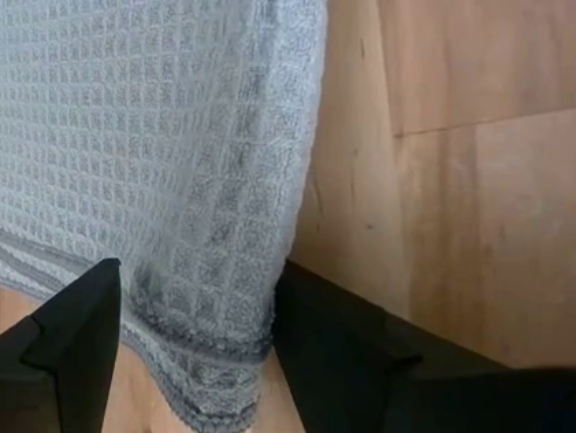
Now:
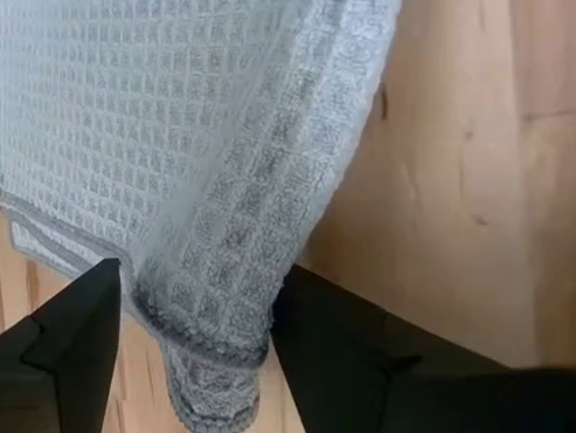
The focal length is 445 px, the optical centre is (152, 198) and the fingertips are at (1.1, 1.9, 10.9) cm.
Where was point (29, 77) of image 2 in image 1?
out of view
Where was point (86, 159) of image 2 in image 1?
[53, 176]
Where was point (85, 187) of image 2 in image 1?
[53, 204]
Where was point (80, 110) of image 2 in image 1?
[44, 129]
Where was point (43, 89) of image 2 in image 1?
[7, 113]
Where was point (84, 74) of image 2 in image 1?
[47, 94]
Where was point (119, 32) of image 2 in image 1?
[78, 49]
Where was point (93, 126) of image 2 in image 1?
[58, 143]
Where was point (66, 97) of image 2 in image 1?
[30, 118]
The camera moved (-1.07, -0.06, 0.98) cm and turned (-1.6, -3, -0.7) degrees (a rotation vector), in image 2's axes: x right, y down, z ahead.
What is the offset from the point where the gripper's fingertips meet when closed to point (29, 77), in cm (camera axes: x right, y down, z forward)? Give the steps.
In image 1: out of view, so can't triangulate
Depth ≈ 20.9 cm
Right of the camera = (x − centre x) × depth ÷ focal length = (29 − 152) × 20.9 ÷ 445 = -5.8 cm
Down from the camera = (y − centre y) × depth ÷ focal length = (77 − 198) × 20.9 ÷ 445 = -5.7 cm
From the fingertips = (right, down, depth) − fingertips = (-5.8, -5.7, 20.9) − (1.1, 1.9, 10.9) = (-6.9, -7.6, 10.0) cm
Between the fingers? no
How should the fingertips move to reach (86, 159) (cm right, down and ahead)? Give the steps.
In image 1: (53, 176)
Lens distortion: small
Corrected for the turn = (53, 176) rotated by (1.6, 3, 0.7) degrees = (77, 163)
Parallax in x = 77 − 86 = -9 px, too small to triangulate
Depth ≈ 17.3 cm
Right of the camera = (x − centre x) × depth ÷ focal length = (86 − 152) × 17.3 ÷ 445 = -2.6 cm
Down from the camera = (y − centre y) × depth ÷ focal length = (159 − 198) × 17.3 ÷ 445 = -1.5 cm
From the fingertips = (right, down, depth) − fingertips = (-2.6, -1.5, 17.3) − (1.1, 1.9, 10.9) = (-3.7, -3.4, 6.4) cm
Between the fingers? no
